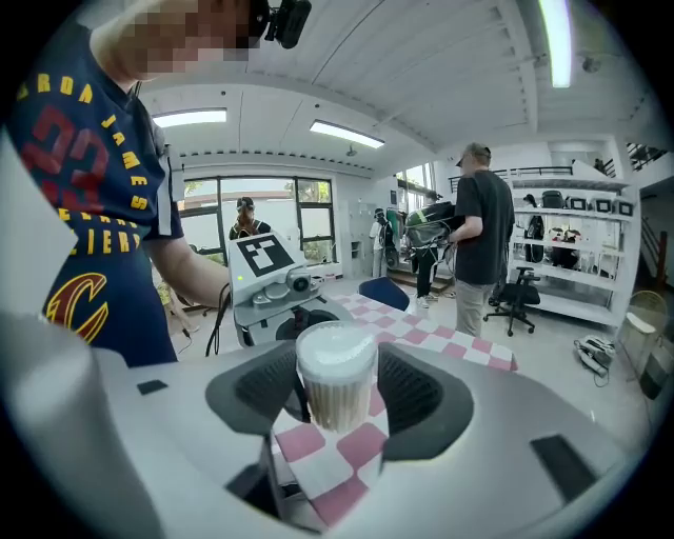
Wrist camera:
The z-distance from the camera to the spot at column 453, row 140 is 214.7cm.
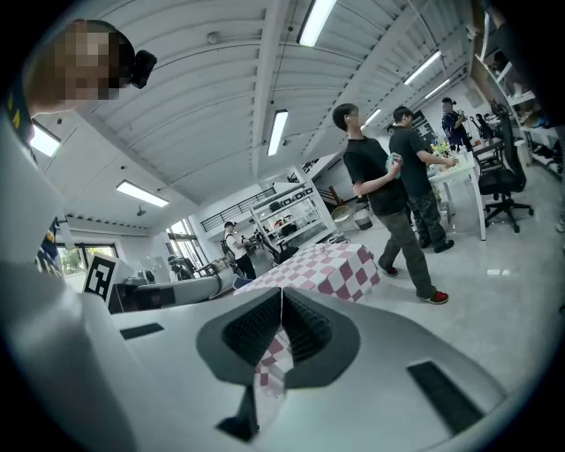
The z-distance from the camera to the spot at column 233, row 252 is 256.7cm.
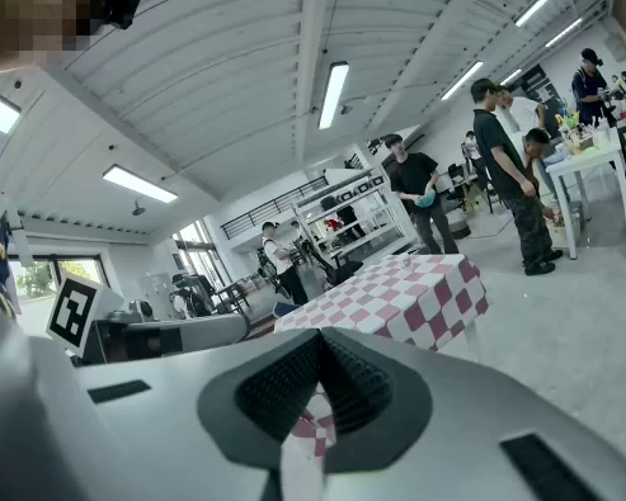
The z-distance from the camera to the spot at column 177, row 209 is 335.2cm.
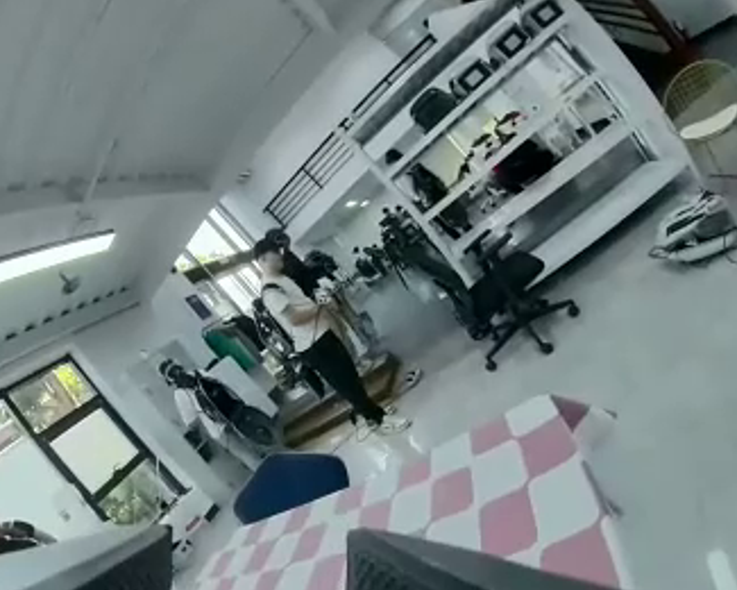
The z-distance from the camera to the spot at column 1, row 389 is 202.5cm.
